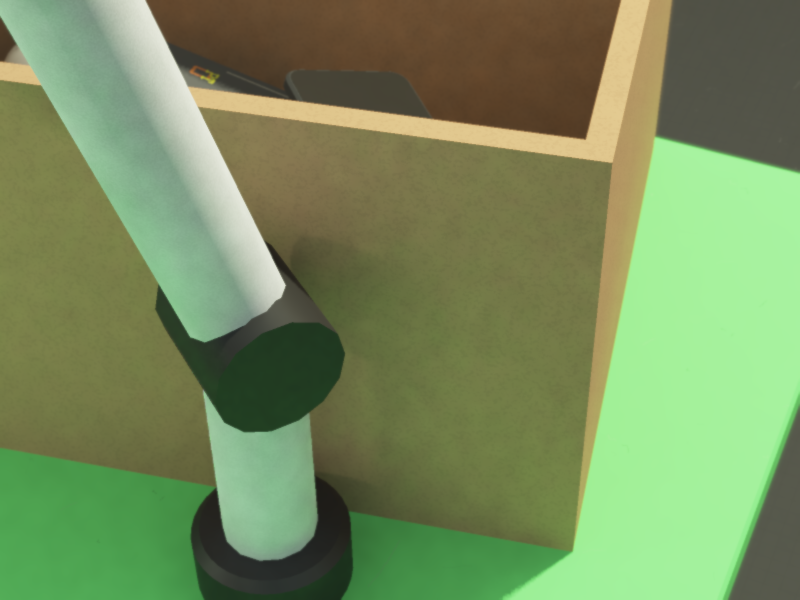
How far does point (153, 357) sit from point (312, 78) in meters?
0.193

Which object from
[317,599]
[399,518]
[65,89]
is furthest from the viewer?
[399,518]

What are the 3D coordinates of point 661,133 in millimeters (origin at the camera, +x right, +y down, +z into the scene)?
(416, -265, 2466)

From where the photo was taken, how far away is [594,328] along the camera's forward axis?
598mm

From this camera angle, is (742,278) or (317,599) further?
(742,278)

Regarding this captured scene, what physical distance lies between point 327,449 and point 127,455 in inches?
4.03

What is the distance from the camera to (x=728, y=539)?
69.7 cm

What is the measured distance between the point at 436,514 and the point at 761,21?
216.8 centimetres

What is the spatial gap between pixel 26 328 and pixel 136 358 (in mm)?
51

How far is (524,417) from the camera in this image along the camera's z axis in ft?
2.102

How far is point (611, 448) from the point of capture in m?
0.737

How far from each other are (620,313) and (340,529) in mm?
218

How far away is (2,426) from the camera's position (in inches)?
28.77

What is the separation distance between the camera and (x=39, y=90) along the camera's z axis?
1.912ft

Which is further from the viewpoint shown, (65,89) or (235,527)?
(235,527)

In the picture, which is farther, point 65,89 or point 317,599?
point 317,599

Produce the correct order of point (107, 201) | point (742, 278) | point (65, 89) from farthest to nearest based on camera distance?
point (742, 278)
point (107, 201)
point (65, 89)

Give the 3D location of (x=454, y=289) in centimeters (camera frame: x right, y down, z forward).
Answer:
(2.1, -0.4, 60.1)

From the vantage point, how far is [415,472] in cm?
68.1

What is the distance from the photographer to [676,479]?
2.370 feet

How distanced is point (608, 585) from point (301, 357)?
0.200 meters

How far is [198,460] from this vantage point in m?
0.712

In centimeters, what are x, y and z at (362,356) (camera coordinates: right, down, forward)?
(-1.5, 2.3, 63.9)
